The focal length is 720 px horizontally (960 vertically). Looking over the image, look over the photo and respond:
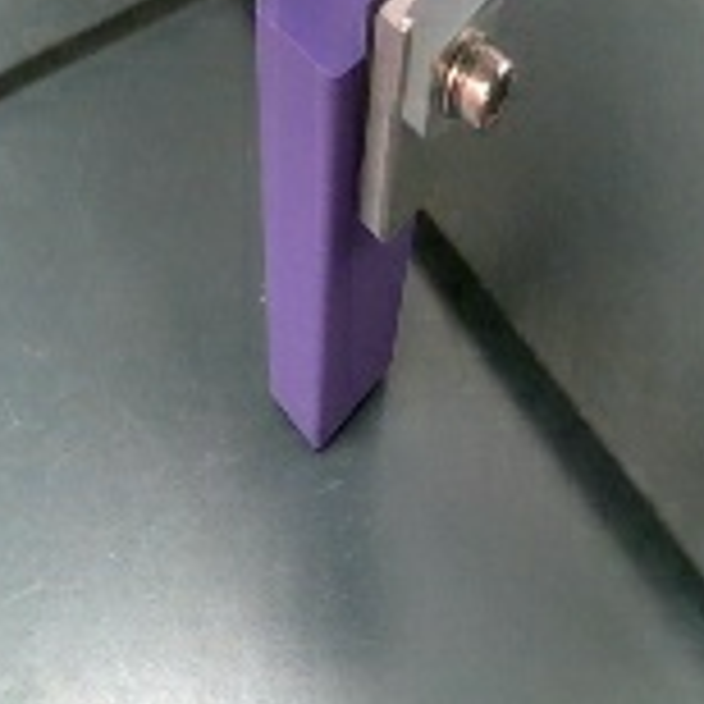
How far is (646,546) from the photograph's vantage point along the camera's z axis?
0.20 m

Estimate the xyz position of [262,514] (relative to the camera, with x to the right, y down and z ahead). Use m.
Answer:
(-0.024, 0.033, 0.196)

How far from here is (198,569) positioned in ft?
0.62

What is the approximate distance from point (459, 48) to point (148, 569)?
130 mm

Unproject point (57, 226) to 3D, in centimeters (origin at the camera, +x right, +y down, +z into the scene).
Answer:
(-9.9, -3.1, 23.1)

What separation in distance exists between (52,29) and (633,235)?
20.7 centimetres

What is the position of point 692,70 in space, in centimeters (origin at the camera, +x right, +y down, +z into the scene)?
(8.8, -5.5, 18.8)

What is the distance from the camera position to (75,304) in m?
0.22

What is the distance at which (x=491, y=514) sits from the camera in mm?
201

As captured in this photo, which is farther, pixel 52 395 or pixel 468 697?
pixel 52 395

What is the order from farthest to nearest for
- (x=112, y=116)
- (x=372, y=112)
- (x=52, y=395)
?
(x=112, y=116)
(x=52, y=395)
(x=372, y=112)

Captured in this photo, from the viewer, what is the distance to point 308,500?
0.651ft

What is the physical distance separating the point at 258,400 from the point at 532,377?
0.08 metres

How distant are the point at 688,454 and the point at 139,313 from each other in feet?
0.51

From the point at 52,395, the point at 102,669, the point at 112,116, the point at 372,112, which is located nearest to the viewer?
the point at 372,112

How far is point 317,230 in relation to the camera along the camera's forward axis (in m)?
0.15

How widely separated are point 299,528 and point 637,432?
0.298 ft

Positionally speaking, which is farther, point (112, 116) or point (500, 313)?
point (112, 116)

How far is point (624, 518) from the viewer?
20.3 centimetres

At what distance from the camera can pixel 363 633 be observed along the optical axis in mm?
185

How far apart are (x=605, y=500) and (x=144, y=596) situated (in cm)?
12.6

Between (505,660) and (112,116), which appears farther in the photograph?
(112,116)

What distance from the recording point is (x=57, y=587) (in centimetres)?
18.4
